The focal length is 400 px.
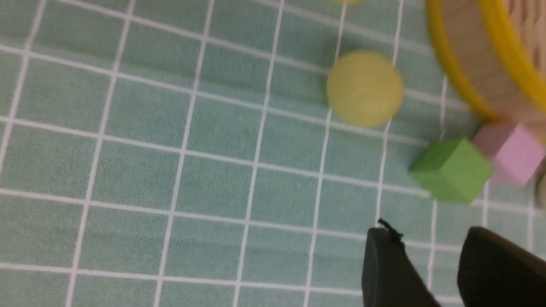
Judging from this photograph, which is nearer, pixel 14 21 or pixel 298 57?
pixel 14 21

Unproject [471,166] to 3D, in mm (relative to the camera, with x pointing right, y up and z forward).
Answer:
(142, -9, 285)

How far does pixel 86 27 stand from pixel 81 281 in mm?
152

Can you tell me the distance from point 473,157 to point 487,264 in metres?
0.21

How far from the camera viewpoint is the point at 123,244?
23.6 centimetres

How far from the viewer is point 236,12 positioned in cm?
28.0

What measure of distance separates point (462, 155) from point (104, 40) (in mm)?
254

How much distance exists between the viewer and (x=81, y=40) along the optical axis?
0.800 feet

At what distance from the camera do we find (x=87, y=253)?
22.9 cm

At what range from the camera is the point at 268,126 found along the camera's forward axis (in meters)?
0.28

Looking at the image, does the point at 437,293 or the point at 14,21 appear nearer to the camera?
the point at 14,21

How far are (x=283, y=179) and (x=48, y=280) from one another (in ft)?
0.50

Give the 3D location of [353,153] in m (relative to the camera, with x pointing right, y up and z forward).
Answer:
(0.060, 0.000, 0.294)

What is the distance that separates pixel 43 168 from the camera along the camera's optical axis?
22.7 cm

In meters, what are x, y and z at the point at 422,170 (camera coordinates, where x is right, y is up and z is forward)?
(0.112, -0.013, 0.296)

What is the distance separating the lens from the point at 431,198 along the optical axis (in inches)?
12.22

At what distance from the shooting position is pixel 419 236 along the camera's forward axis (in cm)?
30.3

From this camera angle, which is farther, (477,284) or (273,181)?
(273,181)

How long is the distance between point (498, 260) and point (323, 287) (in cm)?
19.0

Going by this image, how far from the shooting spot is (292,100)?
11.19 inches

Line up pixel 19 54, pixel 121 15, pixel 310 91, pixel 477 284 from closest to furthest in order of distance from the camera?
pixel 477 284 → pixel 19 54 → pixel 121 15 → pixel 310 91

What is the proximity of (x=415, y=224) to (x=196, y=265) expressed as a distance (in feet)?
0.55

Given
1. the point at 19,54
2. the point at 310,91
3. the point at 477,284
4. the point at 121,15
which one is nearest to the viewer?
the point at 477,284
